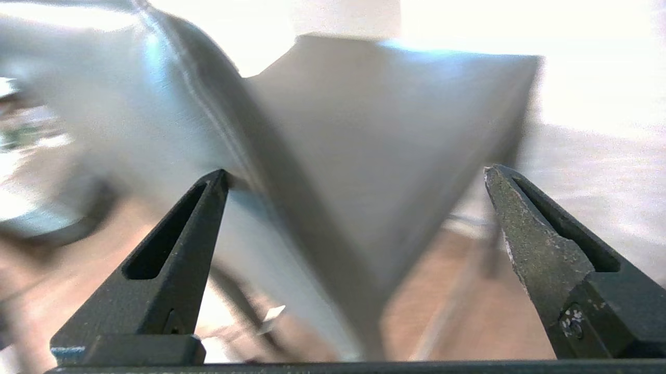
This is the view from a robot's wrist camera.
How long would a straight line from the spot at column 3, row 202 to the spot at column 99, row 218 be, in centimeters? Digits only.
29.2

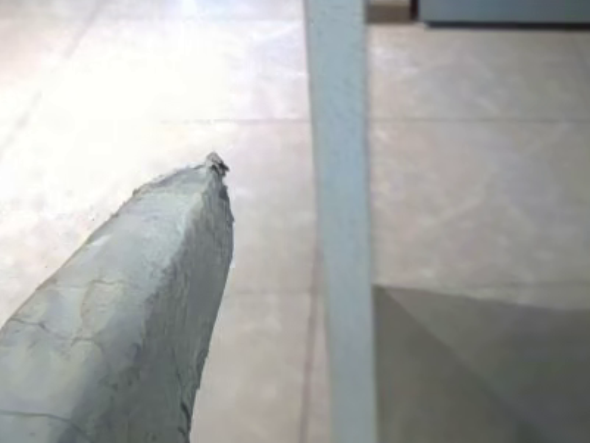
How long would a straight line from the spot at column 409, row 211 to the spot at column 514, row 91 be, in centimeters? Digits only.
55.6

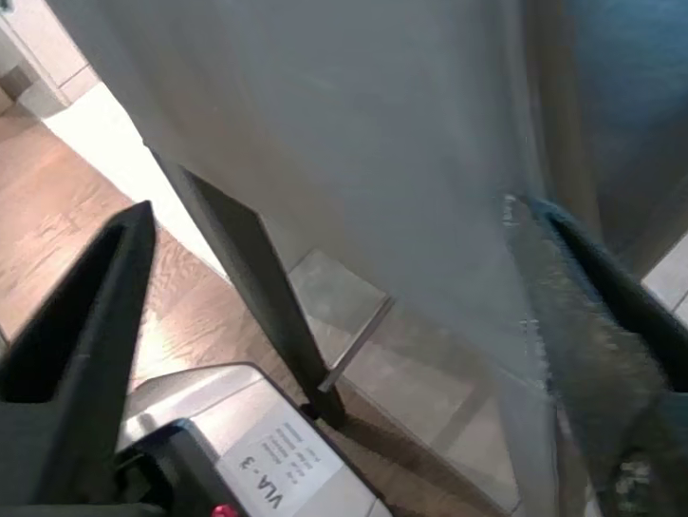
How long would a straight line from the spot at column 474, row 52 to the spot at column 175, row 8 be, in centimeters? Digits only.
14.4

